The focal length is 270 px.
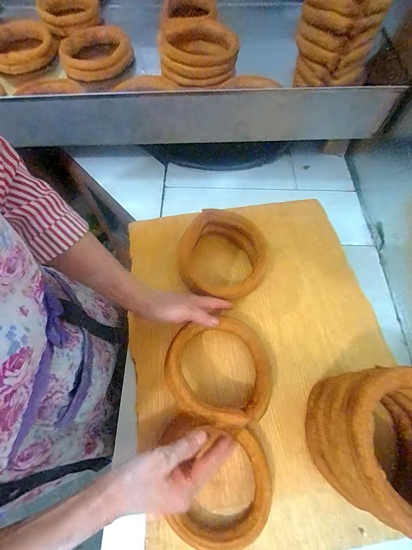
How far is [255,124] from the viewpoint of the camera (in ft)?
1.78

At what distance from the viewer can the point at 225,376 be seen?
46.1 cm

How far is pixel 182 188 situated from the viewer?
0.64 meters

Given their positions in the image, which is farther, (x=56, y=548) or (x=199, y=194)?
(x=199, y=194)

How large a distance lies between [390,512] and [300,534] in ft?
0.57

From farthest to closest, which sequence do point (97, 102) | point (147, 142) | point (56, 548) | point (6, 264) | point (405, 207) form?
point (405, 207) → point (147, 142) → point (97, 102) → point (56, 548) → point (6, 264)

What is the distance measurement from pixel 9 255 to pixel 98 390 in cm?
28.4

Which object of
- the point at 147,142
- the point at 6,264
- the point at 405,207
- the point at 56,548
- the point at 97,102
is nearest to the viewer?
the point at 6,264

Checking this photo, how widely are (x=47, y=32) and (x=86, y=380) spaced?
37.55 inches

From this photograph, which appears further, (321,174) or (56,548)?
(321,174)

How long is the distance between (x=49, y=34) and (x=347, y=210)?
0.94 m

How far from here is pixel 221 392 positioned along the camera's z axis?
0.45 metres

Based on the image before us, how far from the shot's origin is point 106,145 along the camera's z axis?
0.58 meters

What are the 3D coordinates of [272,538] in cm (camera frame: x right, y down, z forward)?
(9.1, 35.8, 36.5)

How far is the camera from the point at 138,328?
0.49 metres

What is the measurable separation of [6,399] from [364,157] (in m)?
0.80

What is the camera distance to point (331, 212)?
2.060 ft

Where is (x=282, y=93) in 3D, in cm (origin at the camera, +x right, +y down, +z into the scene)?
(14.2, -33.4, 49.3)

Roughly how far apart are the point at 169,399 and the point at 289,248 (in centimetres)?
36.9

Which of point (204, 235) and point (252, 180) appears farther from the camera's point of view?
point (252, 180)

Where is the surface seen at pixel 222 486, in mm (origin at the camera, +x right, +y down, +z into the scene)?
(23, 308, 392)

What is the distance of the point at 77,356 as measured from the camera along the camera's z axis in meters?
0.36

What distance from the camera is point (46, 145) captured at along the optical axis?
593 millimetres
